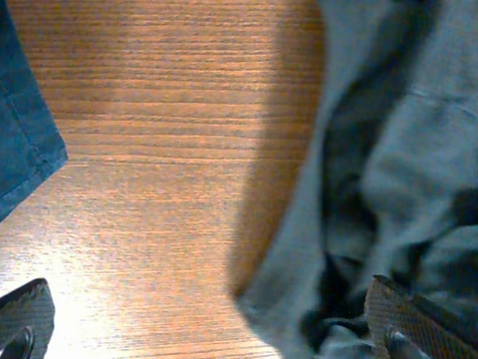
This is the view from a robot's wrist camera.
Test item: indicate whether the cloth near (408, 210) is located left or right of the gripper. Right.
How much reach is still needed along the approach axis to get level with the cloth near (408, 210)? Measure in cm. 9.7 cm.
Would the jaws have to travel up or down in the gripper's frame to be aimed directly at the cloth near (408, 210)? Down.
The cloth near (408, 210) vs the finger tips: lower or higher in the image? Higher.
